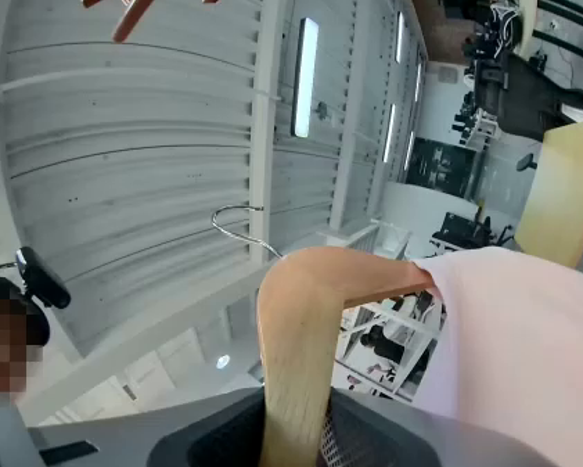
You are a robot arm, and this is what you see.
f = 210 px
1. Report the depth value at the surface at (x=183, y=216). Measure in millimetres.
1665
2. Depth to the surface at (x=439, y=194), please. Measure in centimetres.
461.1
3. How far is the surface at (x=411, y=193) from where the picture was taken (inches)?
194.9
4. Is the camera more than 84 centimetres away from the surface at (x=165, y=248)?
yes
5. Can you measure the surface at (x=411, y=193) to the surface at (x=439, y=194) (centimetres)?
68.7
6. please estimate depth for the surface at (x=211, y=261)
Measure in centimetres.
199.3
